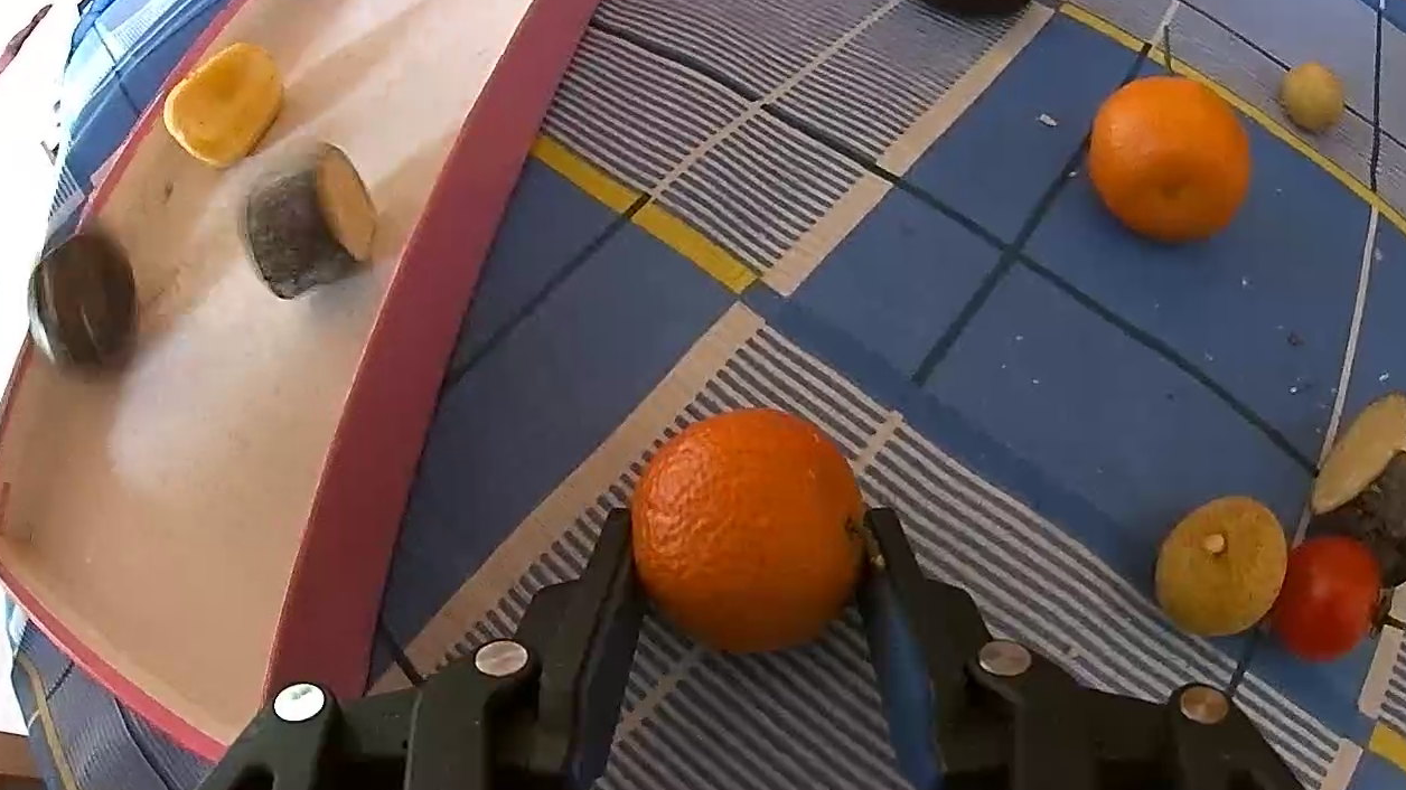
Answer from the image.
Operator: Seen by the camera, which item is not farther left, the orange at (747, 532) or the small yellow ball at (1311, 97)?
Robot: the small yellow ball
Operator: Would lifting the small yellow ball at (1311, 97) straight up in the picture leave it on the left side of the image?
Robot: no
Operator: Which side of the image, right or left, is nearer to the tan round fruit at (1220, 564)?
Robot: right
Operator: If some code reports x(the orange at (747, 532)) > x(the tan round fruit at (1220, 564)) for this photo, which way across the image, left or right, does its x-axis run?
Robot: left
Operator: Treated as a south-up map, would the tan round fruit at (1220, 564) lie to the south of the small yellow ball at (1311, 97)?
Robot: no
